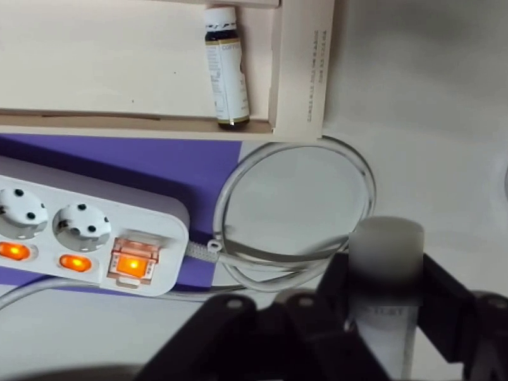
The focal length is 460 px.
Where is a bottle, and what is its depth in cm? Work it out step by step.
Position in the image: (223, 42)
Edges: (209, 70), (241, 66)
Size in the image = √((241 − 209)² + (70 − 66)²) = 32 px
Actual size ≈ 2.2 cm
Distance = focal length × actual size / size in the image = 460 × 2.2 / 32 = 31.6 cm
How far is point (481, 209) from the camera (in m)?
0.45
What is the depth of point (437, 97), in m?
0.39
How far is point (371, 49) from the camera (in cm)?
36.0
